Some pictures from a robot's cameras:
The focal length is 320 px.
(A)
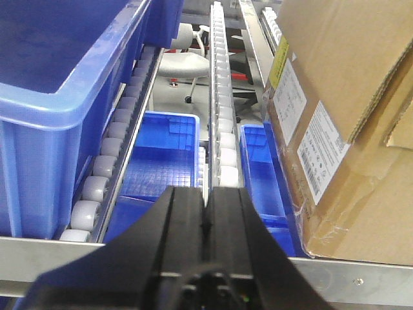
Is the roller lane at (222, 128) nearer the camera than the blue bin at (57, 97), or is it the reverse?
The blue bin
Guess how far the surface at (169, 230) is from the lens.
Approximately 9 centimetres
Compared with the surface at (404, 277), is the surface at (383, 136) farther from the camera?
No
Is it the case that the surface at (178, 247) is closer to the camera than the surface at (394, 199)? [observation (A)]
Yes
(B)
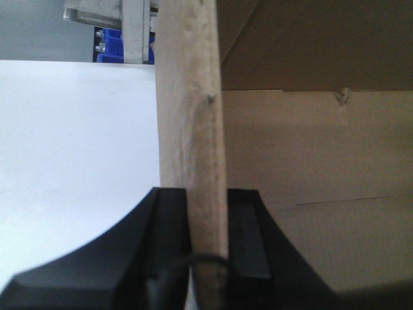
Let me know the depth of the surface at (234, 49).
Approximately 28 centimetres
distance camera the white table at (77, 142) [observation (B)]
Approximately 56 centimetres
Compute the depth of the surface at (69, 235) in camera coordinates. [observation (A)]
Approximately 30 centimetres
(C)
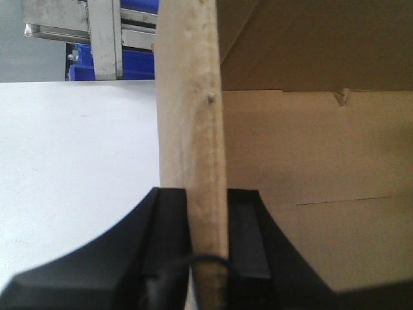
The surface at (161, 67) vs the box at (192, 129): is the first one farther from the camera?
Yes
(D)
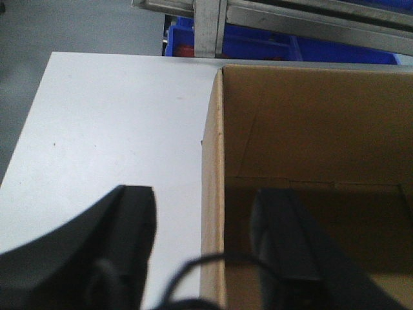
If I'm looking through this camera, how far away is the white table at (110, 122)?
Approximately 60 centimetres
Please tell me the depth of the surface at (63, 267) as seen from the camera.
Approximately 6 centimetres
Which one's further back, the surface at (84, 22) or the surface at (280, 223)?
The surface at (84, 22)
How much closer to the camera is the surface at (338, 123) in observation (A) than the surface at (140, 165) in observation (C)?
36 centimetres
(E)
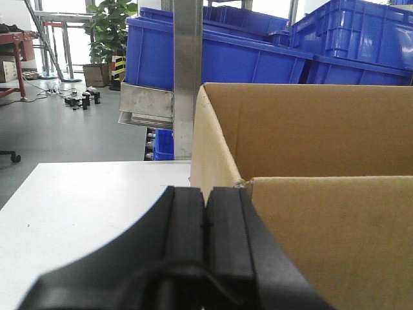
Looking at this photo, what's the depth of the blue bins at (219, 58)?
Approximately 76 centimetres
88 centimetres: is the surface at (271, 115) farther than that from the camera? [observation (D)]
No
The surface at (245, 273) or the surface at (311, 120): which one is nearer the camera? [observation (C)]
The surface at (245, 273)
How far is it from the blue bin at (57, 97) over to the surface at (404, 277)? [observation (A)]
Approximately 33 centimetres
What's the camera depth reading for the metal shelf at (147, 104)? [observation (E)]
Approximately 79 centimetres
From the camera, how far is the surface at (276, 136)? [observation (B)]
Approximately 36 centimetres
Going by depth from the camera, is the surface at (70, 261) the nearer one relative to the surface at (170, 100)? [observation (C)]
Yes
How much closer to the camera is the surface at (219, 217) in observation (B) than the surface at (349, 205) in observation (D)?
41 centimetres
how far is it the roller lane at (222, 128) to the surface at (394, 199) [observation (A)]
Approximately 24 centimetres
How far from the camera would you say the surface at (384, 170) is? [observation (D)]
Approximately 48 centimetres
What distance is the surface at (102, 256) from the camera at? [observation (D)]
Approximately 8 centimetres
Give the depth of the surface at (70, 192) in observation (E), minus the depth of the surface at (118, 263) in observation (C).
57 centimetres
